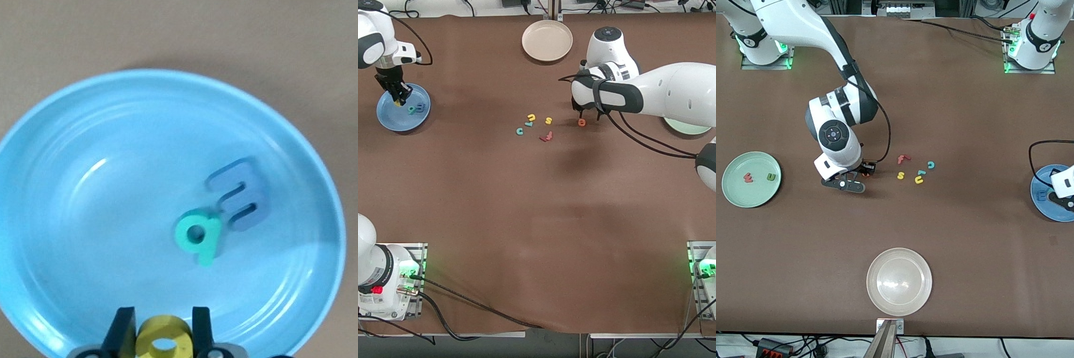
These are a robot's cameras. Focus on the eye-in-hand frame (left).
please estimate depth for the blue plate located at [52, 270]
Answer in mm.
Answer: 221 mm
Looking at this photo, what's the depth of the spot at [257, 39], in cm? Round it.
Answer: 18 cm
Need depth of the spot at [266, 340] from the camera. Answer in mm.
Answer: 217 mm
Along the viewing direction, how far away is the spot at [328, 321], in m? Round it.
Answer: 0.23 m
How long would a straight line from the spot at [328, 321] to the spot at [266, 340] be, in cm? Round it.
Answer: 4 cm
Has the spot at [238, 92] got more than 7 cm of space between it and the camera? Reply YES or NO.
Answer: YES
